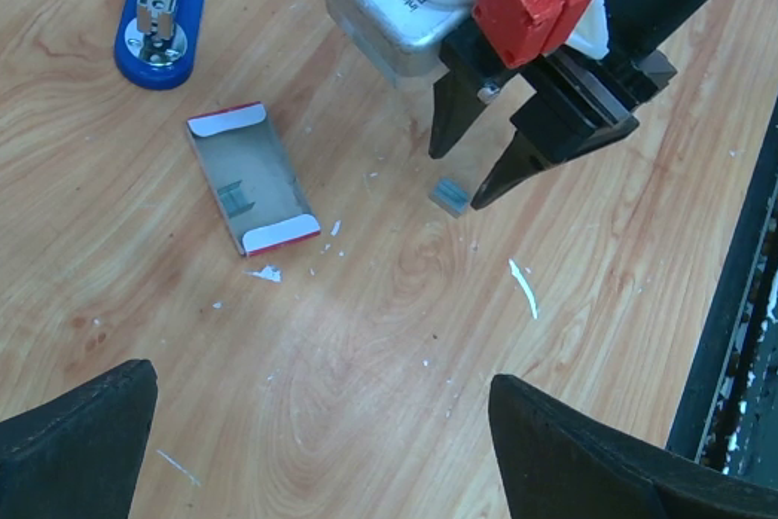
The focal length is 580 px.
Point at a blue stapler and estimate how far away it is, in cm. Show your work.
Pixel: (155, 46)
Edge pixels: (124, 8), (200, 21)
Size in pixels = sqrt((200 - 124)^2 + (21 - 8)^2) = 77 px
Real size: about 3.6 cm
Distance = focal length * real size / size in pixels = 580 * 3.6 / 77 = 27.1 cm
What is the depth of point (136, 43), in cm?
27.1
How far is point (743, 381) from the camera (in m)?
0.338
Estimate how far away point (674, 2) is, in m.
0.177
